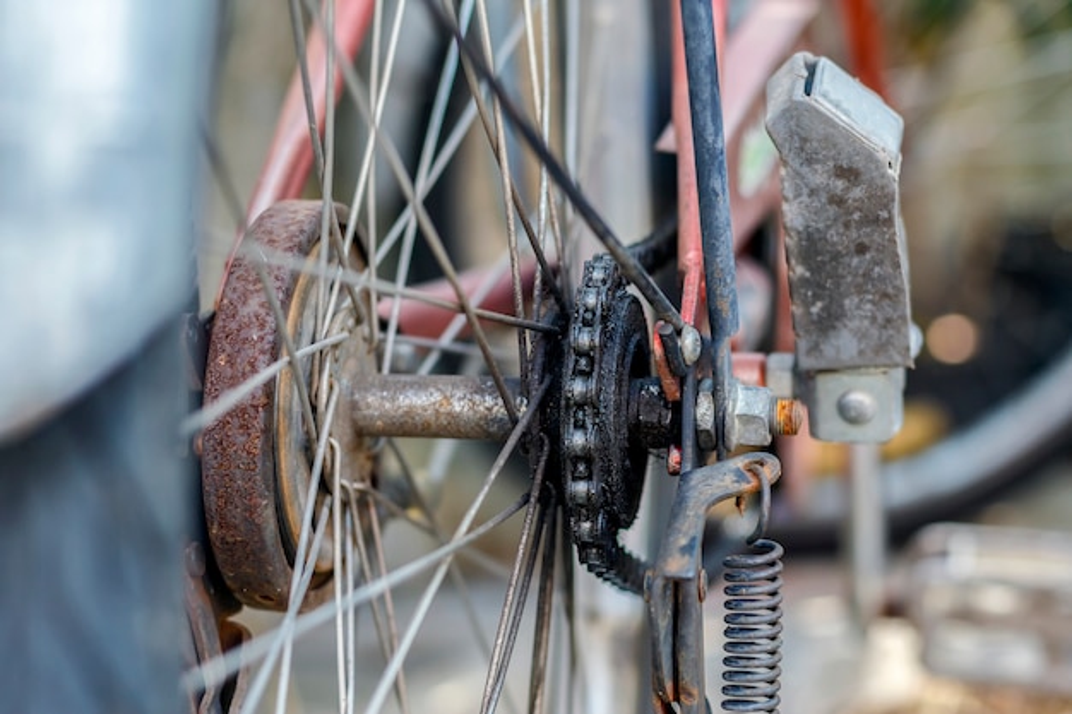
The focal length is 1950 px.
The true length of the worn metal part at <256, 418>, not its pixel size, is 9.9cm.
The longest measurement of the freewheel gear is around 8.3cm.
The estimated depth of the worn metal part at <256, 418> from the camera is 48.6cm.
